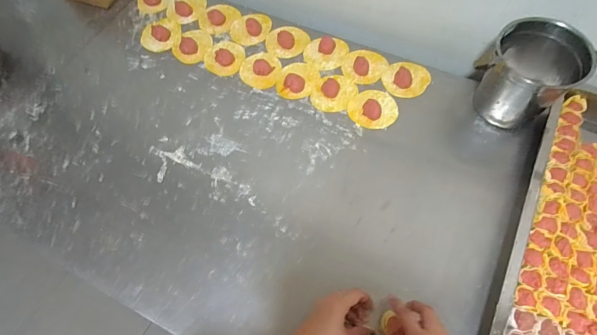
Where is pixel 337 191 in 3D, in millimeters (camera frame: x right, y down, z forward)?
(63, 40, 555)

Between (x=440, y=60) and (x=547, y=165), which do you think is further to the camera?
(x=440, y=60)

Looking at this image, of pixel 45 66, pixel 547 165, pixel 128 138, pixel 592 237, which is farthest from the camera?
pixel 45 66

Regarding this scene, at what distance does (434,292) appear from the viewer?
1.584 feet

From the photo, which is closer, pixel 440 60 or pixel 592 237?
pixel 592 237

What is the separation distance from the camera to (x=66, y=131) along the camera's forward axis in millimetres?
638

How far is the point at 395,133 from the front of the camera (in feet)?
1.957

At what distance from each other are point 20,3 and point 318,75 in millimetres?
675

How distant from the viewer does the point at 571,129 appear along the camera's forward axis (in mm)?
539

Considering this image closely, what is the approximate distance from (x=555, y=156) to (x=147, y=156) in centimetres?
66.9

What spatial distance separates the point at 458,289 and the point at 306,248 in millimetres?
225

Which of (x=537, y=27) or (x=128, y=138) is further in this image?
(x=128, y=138)

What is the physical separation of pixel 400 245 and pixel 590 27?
0.457 m

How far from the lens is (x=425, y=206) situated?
0.536 metres

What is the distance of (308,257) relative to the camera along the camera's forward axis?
520 millimetres

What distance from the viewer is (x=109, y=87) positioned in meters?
0.673

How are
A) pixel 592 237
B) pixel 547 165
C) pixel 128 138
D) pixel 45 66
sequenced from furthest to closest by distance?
pixel 45 66, pixel 128 138, pixel 547 165, pixel 592 237

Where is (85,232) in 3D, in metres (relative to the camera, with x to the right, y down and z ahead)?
(-0.338, 0.104, 0.558)

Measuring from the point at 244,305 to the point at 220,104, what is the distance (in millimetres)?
358

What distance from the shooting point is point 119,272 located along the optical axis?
1.733ft

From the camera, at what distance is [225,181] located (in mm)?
581

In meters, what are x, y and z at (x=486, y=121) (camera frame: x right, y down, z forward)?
(0.334, -0.081, 0.597)

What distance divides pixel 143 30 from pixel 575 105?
81.8 cm
